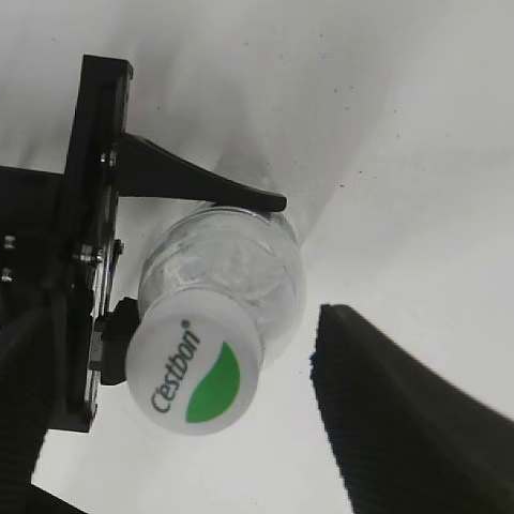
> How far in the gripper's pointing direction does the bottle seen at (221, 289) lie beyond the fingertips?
21 millimetres
